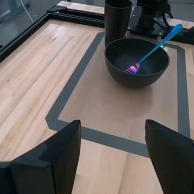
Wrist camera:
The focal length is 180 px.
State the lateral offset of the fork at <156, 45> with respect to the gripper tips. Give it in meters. Right by 0.133 m.
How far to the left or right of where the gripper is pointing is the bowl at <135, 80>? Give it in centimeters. Right by 6.7 cm.
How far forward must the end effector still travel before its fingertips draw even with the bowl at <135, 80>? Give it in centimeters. 26.8 cm.
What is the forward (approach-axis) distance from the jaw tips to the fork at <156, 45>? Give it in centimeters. 35.8 cm.
